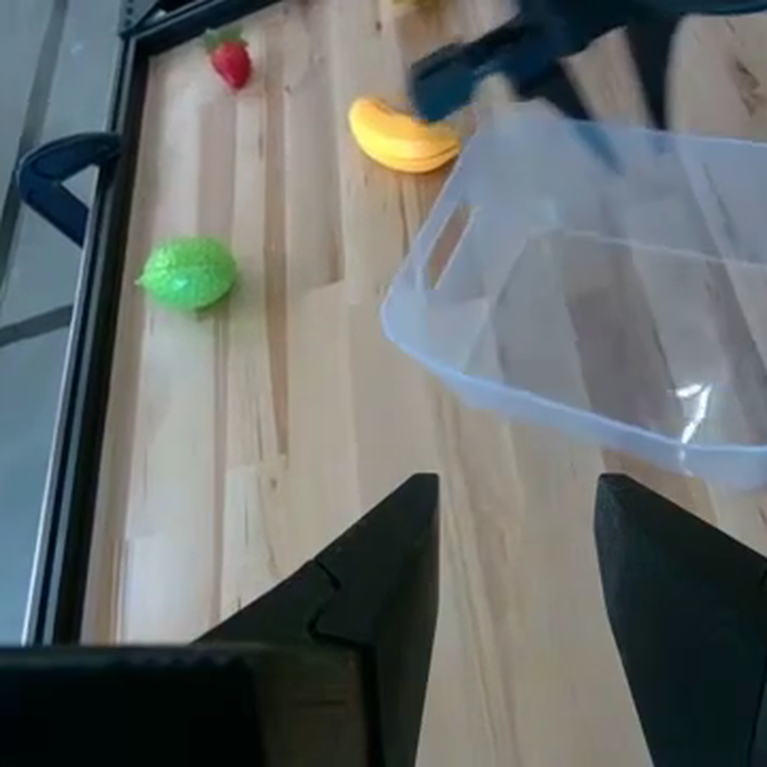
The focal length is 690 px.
[request] Which sideways move, left or right, gets the gripper away from the banana?
[reply] right
[request] Approaching the banana: gripper down or up in the image?
[reply] up
[request] Is 30 inches of forward travel too little to carry the fingertips to the point where they line up with the banana? Answer yes or no.
[reply] No
